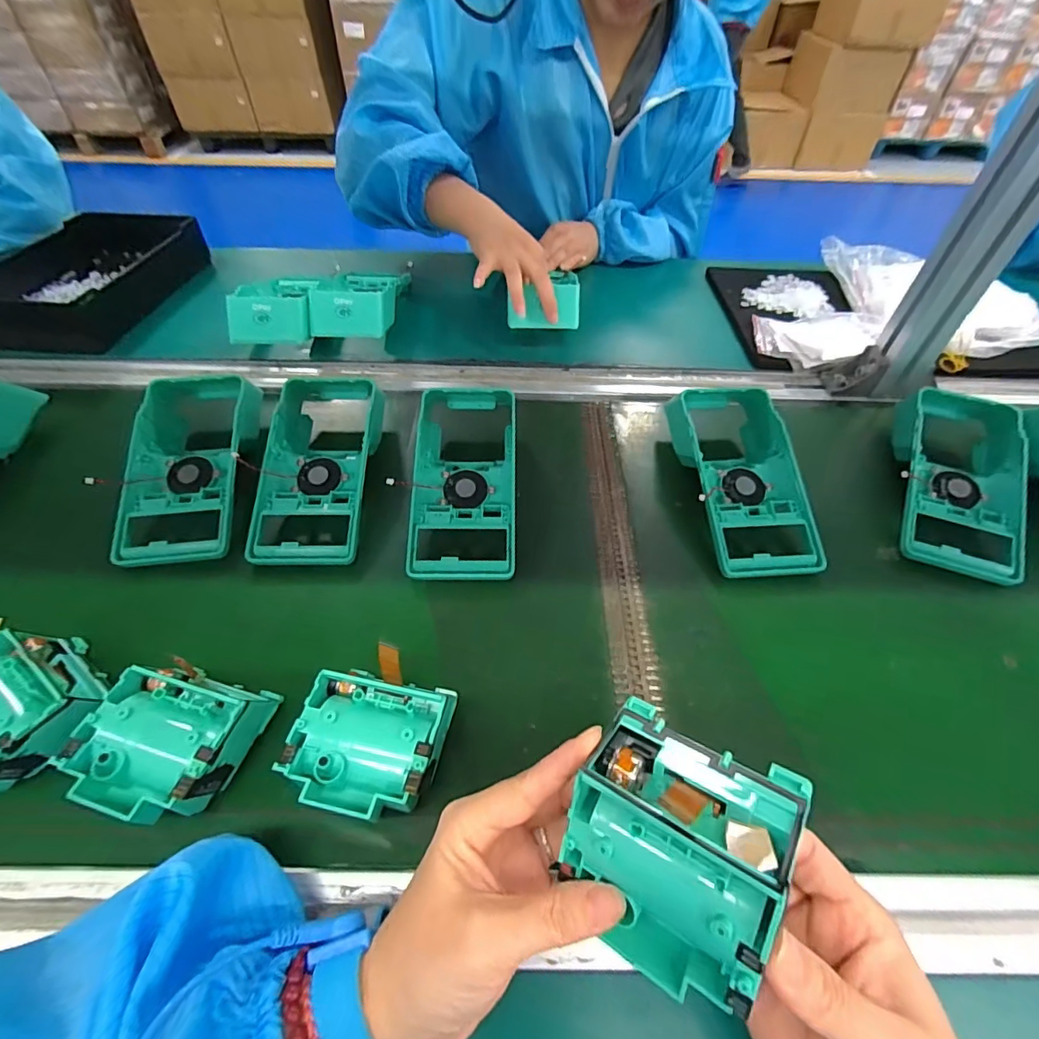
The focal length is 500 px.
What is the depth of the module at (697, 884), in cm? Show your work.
Endpoints: (730, 752), (650, 980)
Real size ≈ 9.2 cm
Size in pixels = √((730 − 650)² + (980 − 752)²) = 242 px
Distance from the camera = focal length × real size ÷ size in pixels = 500 × 9.2 ÷ 242 = 19.0 cm
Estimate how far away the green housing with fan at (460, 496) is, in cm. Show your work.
Endpoints: (461, 390), (460, 580)
Real size ≈ 15.7 cm
Size in pixels = √((461 − 460)² + (580 − 390)²) = 190 px
Distance from the camera = focal length × real size ÷ size in pixels = 500 × 15.7 ÷ 190 = 41.3 cm
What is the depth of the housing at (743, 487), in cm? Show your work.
Endpoints: (713, 389), (775, 577)
Real size ≈ 16.4 cm
Size in pixels = √((775 − 713)² + (577 − 389)²) = 198 px
Distance from the camera = focal length × real size ÷ size in pixels = 500 × 16.4 ÷ 198 = 41.4 cm
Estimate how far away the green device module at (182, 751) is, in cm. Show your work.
Endpoints: (54, 765), (282, 698)
Real size ≈ 13.2 cm
Size in pixels = √((282 − 54)² + (765 − 698)²) = 238 px
Distance from the camera = focal length × real size ÷ size in pixels = 500 × 13.2 ÷ 238 = 27.7 cm
